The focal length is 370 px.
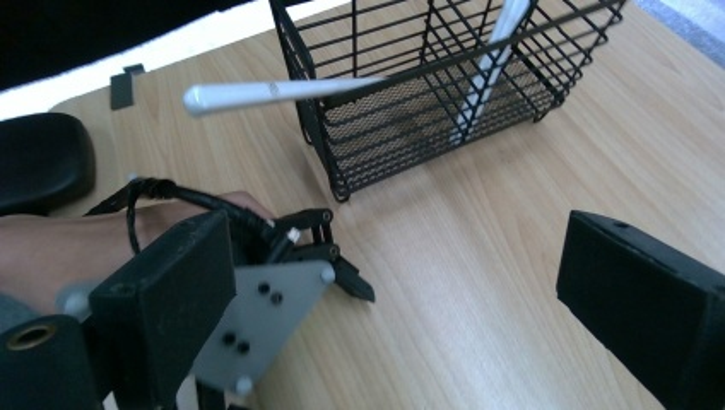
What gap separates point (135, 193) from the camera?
0.175m

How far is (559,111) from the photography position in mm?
330

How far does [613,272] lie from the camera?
0.078 m

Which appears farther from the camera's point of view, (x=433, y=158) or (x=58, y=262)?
(x=433, y=158)

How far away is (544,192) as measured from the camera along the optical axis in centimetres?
29.4

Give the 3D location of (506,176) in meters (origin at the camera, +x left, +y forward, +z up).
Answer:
(-0.118, 0.302, 0.022)

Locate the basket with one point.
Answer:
(445, 94)

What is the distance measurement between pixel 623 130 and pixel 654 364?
0.317 meters

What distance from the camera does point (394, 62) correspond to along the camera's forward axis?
362 millimetres

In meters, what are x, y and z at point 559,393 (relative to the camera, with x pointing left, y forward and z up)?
(-0.123, 0.229, -0.118)

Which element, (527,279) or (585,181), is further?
(585,181)

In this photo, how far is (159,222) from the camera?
182mm

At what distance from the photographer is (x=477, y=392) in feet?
0.759

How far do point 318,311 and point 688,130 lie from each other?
34.5 cm

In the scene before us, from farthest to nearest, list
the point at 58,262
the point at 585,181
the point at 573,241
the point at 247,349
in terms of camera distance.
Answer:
the point at 585,181 > the point at 58,262 > the point at 247,349 > the point at 573,241

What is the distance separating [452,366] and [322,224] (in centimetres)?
12.4

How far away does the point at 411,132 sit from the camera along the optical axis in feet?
1.060

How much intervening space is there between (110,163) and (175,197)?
0.198m
